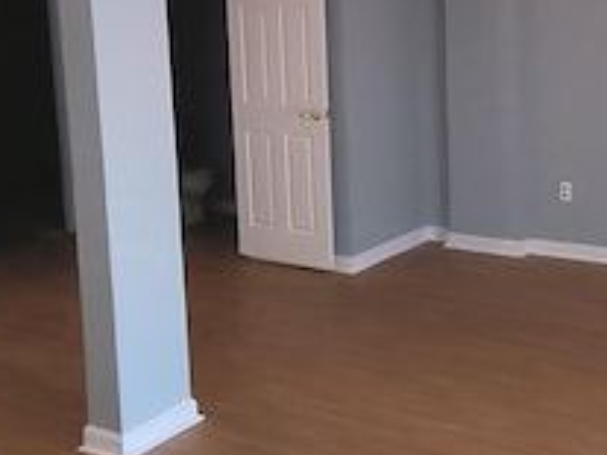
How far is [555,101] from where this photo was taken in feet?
16.2

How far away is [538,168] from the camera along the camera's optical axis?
16.8 ft

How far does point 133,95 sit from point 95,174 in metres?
0.29

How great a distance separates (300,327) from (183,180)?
233 cm

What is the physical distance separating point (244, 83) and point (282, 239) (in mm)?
970

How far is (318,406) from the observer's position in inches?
138

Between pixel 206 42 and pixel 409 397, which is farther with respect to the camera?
pixel 206 42

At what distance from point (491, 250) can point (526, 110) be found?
92 centimetres

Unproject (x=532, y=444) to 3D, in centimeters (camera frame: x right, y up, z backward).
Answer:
(82, -77, -305)

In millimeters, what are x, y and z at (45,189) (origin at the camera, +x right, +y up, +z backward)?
(-1974, 341, -7402)

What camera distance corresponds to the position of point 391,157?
5327mm

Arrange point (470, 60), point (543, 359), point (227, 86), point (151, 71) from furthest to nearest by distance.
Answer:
point (227, 86), point (470, 60), point (543, 359), point (151, 71)

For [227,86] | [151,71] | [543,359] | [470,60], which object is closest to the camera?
[151,71]

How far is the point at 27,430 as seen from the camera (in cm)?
354

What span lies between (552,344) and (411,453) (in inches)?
43.7

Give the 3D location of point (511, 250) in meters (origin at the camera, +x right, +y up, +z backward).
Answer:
(1.31, -0.15, -5.27)

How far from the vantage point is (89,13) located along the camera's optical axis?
113 inches

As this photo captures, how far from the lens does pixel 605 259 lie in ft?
16.2

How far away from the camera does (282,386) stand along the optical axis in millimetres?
3724

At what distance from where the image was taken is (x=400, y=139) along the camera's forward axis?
17.6 feet

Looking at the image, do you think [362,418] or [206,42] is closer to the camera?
[362,418]

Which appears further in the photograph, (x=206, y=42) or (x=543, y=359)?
(x=206, y=42)

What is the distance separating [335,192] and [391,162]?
47 centimetres
